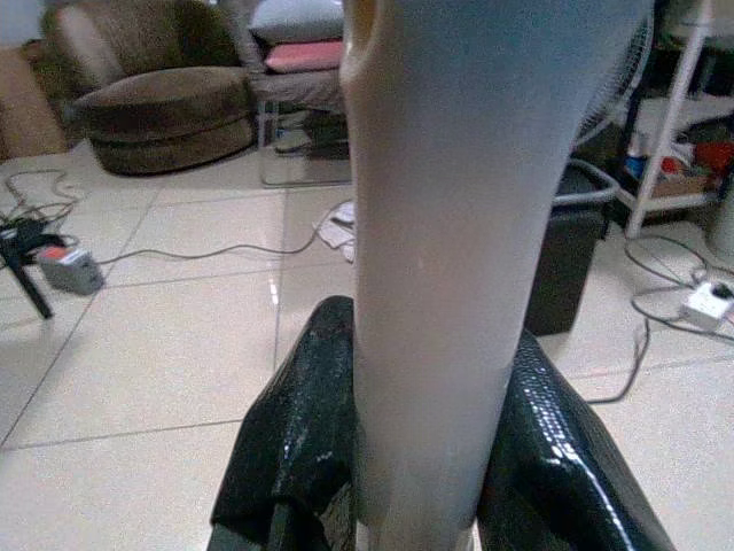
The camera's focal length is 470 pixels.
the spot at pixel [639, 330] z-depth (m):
1.018
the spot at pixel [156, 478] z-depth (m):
0.819
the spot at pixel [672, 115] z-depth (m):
1.107
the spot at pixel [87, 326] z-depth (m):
1.148
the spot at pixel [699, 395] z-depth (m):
0.878
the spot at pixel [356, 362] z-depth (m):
0.063
